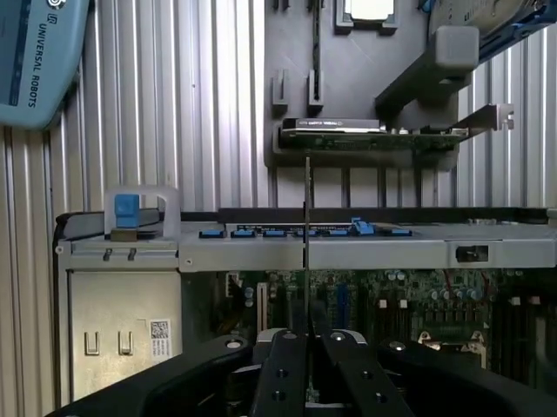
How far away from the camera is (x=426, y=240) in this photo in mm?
204

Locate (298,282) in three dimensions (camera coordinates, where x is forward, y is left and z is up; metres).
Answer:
(0.354, -0.022, -0.072)

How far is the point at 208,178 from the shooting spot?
0.36 meters

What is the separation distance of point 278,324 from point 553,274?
0.915ft

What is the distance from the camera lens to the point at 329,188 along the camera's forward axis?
369 millimetres

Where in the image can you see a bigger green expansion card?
(384, 137)

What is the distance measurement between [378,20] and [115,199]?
308 millimetres

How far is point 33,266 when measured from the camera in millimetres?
359

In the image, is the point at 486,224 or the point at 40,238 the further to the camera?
the point at 40,238

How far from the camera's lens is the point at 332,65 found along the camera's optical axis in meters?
0.36

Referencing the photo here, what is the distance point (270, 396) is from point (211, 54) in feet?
1.19

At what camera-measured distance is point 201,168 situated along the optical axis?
0.36m

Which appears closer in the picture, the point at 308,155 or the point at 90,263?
the point at 90,263

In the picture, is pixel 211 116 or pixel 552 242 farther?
pixel 211 116

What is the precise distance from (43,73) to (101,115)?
0.06 m

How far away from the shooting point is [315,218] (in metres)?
0.35

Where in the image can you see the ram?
(306,209)

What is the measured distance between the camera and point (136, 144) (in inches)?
14.21

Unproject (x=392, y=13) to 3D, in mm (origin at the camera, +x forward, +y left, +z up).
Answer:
(347, -118, 204)
